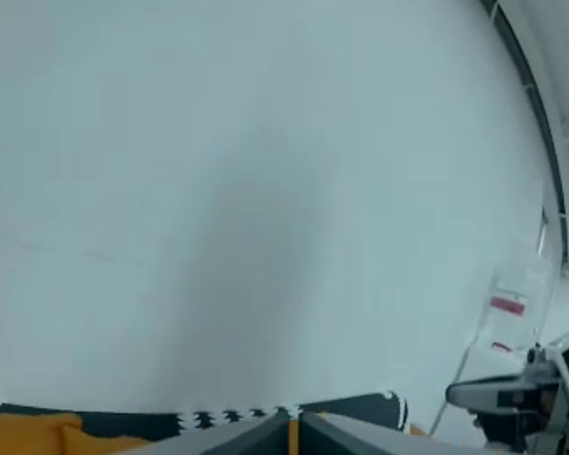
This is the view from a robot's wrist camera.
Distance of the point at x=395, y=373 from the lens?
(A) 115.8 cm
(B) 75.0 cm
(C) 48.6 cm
B
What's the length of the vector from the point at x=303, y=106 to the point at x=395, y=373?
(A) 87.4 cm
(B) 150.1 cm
A
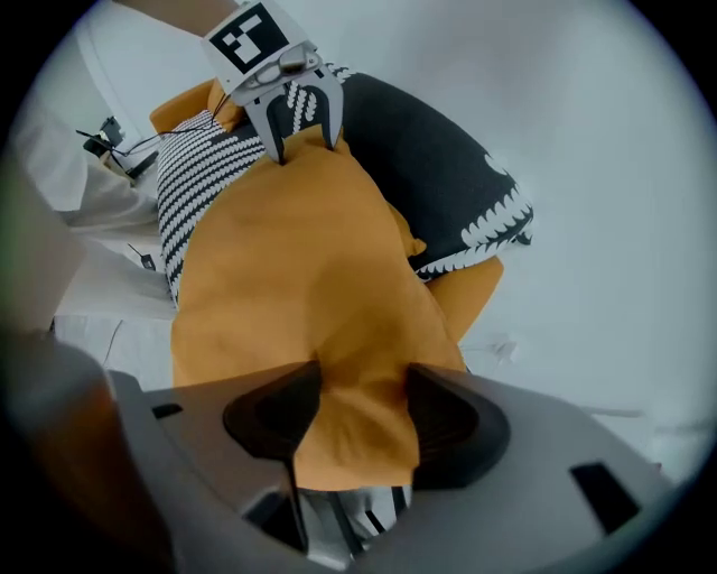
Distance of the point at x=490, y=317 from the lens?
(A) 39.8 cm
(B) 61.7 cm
A
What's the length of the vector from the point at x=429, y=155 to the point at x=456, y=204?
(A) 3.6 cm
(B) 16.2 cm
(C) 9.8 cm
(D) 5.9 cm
C
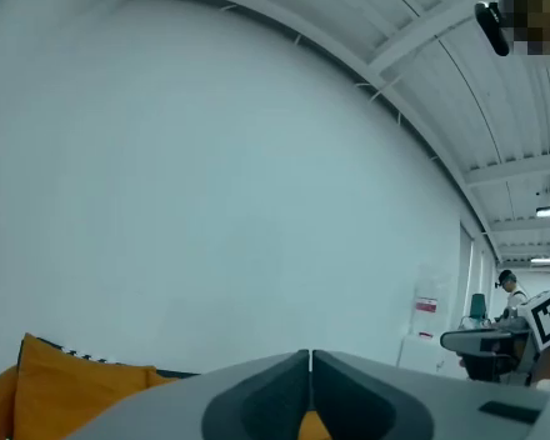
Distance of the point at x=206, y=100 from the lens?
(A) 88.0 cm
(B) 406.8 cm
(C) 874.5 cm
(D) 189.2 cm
A
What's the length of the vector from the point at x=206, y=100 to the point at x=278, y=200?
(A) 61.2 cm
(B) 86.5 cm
A
